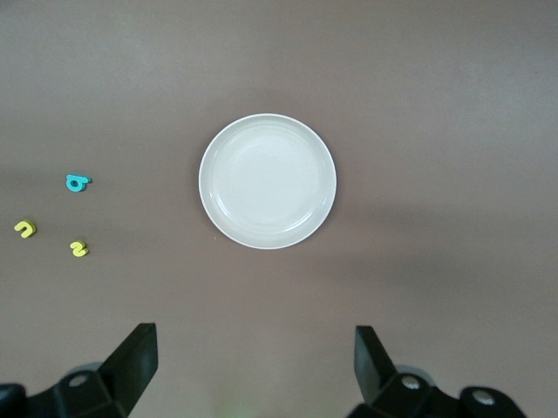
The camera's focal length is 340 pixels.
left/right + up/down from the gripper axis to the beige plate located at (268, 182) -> Go 0.6 cm left and 6.1 cm up.
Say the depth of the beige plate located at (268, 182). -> Estimated at 50.9 cm.
